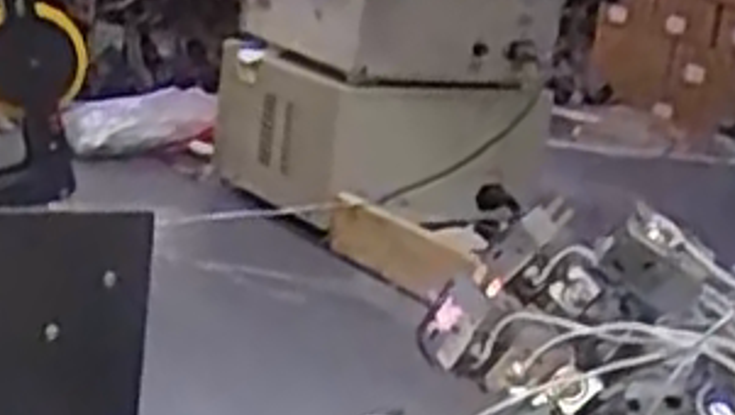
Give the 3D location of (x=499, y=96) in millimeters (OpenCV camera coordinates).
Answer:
(149, -125, 1544)

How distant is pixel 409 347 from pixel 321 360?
86mm

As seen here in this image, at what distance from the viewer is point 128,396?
0.781 metres

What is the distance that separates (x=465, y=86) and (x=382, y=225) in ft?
0.700

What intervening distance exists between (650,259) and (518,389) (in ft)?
0.339

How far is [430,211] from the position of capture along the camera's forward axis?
64.13 inches

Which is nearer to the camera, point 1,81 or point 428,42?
point 1,81

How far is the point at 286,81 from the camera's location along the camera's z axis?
5.057 feet

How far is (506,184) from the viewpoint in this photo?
1.574 meters

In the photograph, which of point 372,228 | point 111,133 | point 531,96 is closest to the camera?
point 372,228

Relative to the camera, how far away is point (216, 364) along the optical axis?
1.087 meters

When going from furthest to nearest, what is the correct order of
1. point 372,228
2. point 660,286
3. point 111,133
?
point 111,133
point 372,228
point 660,286

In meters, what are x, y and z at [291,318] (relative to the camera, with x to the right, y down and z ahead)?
(-0.066, 0.097, 1.185)

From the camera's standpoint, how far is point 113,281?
2.477 feet

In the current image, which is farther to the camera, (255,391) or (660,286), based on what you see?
(255,391)

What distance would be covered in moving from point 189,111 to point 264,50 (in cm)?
24.7

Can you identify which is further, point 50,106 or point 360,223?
point 360,223

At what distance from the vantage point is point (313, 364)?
1.117 m

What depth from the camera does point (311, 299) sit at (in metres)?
1.234

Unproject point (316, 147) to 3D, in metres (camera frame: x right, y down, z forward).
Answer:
(-0.056, -0.065, 1.498)

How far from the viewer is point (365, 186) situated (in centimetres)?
143.2

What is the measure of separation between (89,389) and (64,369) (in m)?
0.021

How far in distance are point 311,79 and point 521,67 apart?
9.37 inches
